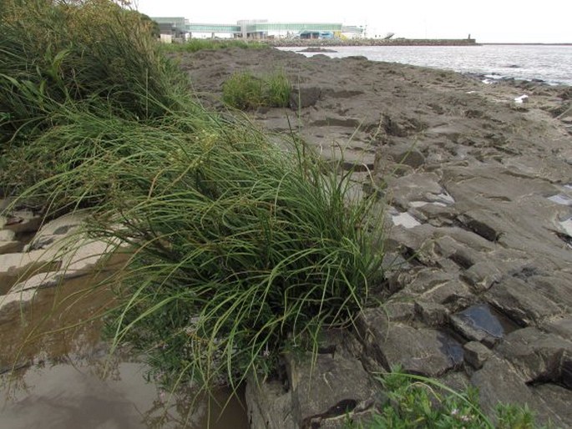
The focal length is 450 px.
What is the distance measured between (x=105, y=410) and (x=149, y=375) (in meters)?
0.24

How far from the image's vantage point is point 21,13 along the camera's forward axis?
3.96 meters

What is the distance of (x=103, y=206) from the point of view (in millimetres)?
1824

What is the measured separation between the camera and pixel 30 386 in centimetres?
210

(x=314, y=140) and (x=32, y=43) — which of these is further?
(x=314, y=140)

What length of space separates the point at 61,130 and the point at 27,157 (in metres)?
0.54

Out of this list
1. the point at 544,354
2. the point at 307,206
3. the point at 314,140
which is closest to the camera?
the point at 544,354

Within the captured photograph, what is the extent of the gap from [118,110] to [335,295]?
297cm

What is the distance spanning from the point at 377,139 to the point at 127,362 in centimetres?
418

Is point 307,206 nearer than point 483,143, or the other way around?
point 307,206

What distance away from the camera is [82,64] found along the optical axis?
4.02 meters

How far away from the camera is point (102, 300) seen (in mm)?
2746

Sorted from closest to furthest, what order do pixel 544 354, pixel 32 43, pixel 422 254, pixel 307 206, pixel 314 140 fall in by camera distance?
pixel 544 354 → pixel 307 206 → pixel 422 254 → pixel 32 43 → pixel 314 140

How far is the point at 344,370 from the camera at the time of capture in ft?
5.69

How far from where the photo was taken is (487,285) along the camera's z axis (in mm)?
2158

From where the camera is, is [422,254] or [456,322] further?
[422,254]

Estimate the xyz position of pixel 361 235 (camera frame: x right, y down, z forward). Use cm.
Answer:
(35, 10, 208)

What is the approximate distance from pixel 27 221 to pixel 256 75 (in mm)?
5433

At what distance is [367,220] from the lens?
7.02 ft

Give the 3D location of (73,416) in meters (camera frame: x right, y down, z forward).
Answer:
(-0.92, 0.88, 1.94)

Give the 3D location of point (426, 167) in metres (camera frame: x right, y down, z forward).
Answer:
(1.53, -0.51, 4.86)

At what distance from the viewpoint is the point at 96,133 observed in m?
3.37

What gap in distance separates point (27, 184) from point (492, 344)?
3519mm
